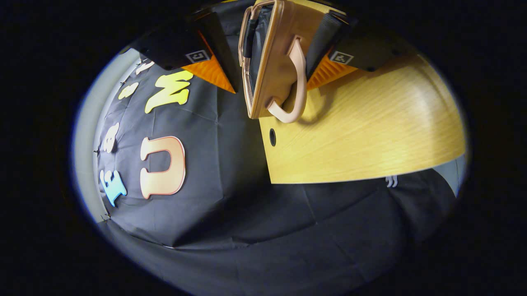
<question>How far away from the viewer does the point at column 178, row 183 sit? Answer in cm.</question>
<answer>37.5 cm</answer>
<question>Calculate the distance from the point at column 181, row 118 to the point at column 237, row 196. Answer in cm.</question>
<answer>43.4 cm</answer>
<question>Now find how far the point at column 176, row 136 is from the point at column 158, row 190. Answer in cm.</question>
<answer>25.6 cm</answer>
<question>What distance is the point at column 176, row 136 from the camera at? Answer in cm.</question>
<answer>43.8 cm</answer>
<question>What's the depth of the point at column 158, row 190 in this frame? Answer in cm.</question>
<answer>34.6 cm</answer>
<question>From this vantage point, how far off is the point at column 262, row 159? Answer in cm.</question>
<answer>46.8 cm</answer>
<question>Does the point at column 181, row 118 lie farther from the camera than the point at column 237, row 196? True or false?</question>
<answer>true</answer>
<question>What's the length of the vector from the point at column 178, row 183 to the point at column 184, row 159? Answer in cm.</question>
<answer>10.4 cm</answer>
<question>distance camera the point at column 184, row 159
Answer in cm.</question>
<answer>41.3 cm</answer>
